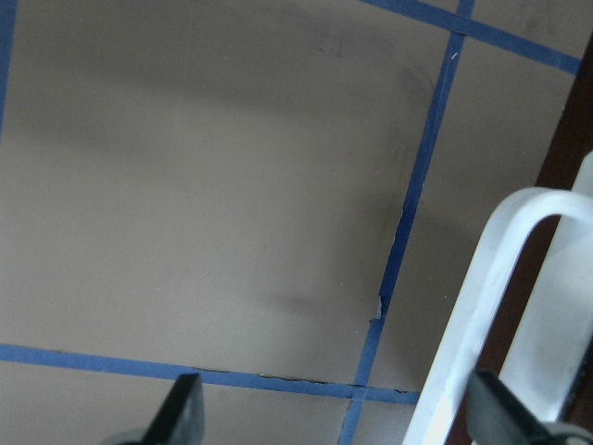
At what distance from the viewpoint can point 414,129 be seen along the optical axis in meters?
0.267

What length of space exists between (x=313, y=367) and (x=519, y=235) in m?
0.180

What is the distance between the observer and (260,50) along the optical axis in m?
0.239

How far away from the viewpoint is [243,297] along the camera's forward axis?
0.267 meters

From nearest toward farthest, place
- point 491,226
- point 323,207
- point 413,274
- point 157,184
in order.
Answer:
point 491,226 → point 157,184 → point 323,207 → point 413,274

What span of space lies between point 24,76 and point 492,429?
0.258 m

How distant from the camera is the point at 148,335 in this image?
26.0cm

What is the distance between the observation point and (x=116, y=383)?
0.860ft

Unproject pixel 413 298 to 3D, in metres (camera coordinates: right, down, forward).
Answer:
(0.076, 0.054, 0.292)

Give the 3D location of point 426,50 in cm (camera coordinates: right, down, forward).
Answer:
(7.5, -10.2, 25.8)

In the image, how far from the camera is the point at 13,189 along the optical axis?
22.8 cm

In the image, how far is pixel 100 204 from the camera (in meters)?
0.239

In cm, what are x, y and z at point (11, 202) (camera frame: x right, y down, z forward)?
(-15.6, -0.9, 23.0)

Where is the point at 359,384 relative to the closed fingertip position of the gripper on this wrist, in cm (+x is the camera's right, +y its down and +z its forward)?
(3.0, 5.4, 13.8)

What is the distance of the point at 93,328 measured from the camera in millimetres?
252

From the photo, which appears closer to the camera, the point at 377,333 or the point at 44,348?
the point at 44,348

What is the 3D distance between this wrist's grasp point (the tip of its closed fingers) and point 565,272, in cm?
10.8

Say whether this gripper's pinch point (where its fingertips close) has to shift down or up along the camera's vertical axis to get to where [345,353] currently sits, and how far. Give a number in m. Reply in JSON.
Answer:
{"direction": "down", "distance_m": 0.031}

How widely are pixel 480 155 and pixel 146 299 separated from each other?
0.750ft

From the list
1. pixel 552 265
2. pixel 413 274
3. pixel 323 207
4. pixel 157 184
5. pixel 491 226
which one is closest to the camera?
pixel 491 226

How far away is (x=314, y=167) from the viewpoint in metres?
0.259

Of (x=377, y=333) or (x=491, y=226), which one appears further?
(x=377, y=333)

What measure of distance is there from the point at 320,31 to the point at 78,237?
17.9 centimetres

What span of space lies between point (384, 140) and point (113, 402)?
0.233m

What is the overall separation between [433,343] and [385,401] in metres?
0.054

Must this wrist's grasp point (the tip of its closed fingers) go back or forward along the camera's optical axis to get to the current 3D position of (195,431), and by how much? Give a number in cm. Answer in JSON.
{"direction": "back", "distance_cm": 2.3}

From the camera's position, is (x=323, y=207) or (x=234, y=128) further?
(x=323, y=207)
